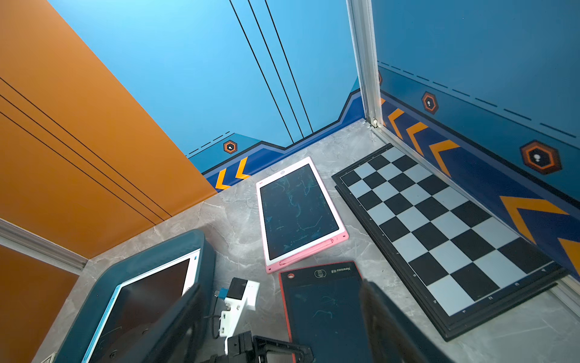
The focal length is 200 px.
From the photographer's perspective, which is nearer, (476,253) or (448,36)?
(476,253)

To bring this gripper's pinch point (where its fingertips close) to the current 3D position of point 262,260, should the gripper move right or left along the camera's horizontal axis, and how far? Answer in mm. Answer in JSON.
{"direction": "left", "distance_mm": 49}

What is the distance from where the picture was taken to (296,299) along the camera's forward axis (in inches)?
12.48

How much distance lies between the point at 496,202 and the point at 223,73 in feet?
2.084

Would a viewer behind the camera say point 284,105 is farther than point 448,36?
Yes

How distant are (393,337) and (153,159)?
719mm

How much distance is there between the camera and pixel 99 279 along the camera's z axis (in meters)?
0.555

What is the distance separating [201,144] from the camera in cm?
63.2

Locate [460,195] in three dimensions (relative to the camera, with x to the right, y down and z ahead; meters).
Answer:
(0.297, 0.028, 0.341)

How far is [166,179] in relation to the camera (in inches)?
26.66

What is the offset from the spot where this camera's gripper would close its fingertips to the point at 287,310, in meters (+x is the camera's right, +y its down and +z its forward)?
(0.004, 0.138, 0.214)

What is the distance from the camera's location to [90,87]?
19.44 inches

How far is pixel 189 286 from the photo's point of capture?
1.546 feet

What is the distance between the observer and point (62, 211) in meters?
0.669

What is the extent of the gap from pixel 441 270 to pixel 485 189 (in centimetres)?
19.6

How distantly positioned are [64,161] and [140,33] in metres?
0.417

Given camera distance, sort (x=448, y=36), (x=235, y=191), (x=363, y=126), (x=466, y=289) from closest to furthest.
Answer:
(x=466, y=289)
(x=448, y=36)
(x=363, y=126)
(x=235, y=191)

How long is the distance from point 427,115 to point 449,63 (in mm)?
119

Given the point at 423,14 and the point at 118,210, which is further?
the point at 118,210

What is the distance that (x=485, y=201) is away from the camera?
15.07 inches

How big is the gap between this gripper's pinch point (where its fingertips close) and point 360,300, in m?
0.037

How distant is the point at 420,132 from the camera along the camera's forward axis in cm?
48.7

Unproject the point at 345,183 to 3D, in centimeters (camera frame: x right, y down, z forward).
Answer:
(13.9, 1.3, 46.2)

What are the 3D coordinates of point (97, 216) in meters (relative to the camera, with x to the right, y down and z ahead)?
(-0.649, 0.127, 0.705)

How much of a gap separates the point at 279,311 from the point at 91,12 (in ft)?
2.221

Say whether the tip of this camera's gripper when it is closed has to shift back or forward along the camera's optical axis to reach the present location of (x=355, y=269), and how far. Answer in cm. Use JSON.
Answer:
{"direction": "forward", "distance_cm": 24.7}

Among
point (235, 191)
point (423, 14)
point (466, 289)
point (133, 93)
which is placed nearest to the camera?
point (466, 289)
